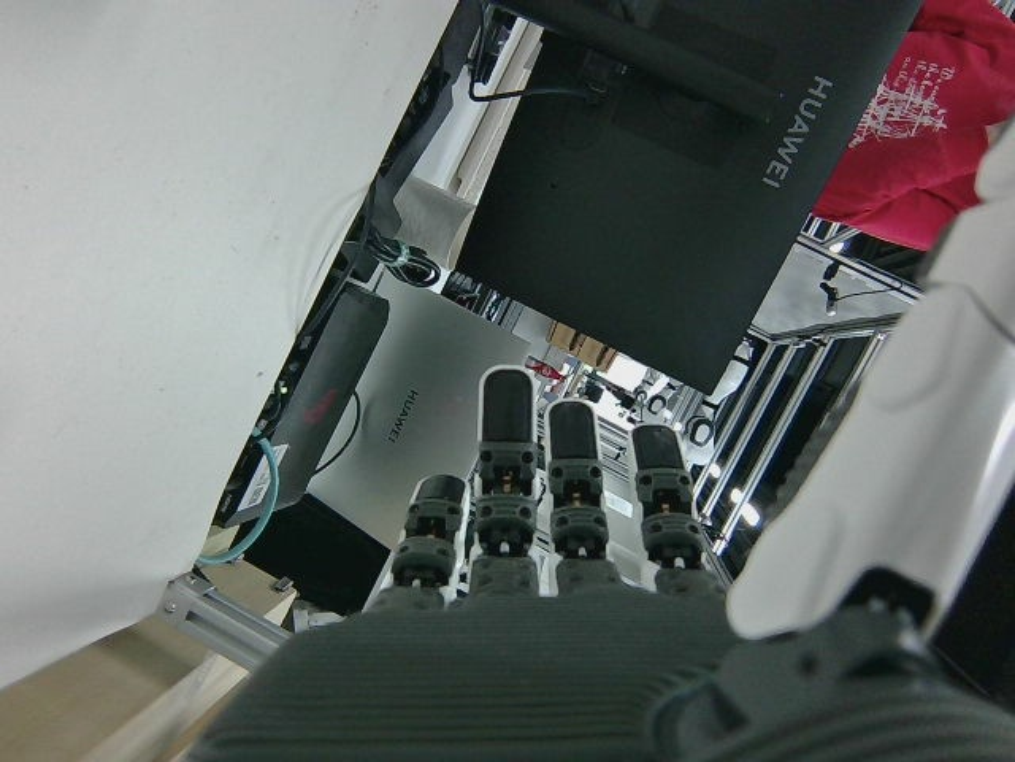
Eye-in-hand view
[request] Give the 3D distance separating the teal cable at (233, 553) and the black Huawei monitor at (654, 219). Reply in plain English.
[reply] The real-world distance between the teal cable at (233, 553) and the black Huawei monitor at (654, 219) is approximately 518 millimetres.
